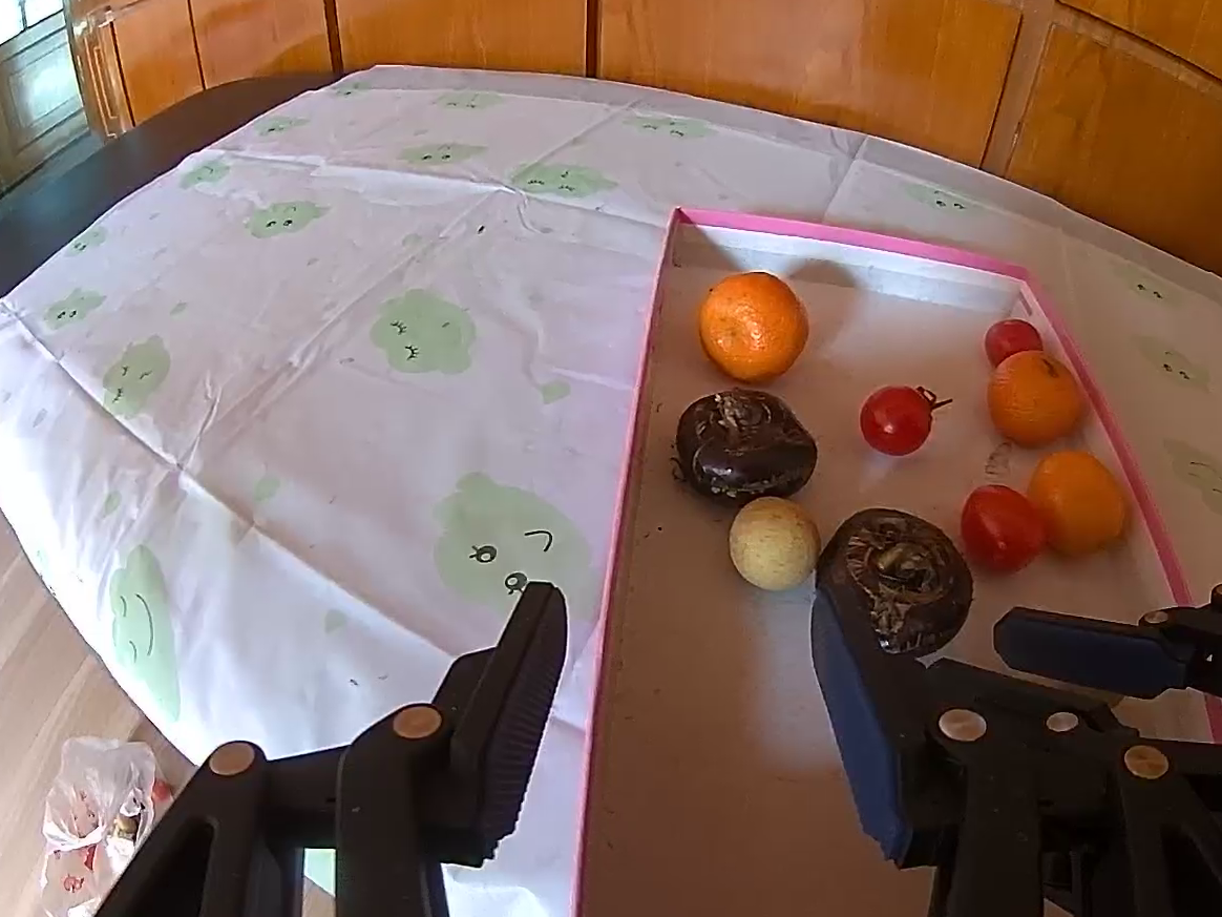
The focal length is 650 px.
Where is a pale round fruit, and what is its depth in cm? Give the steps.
Pixel: (773, 542)
Edge pixels: (728, 544), (820, 544)
Size in pixels = 820 - 728 = 92 px
Physical size ~ 2.7 cm
Distance from the camera = focal length * physical size / size in pixels = 650 * 2.7 / 92 = 19.1 cm
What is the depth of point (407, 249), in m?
0.316
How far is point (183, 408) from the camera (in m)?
0.224
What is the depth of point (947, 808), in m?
0.063
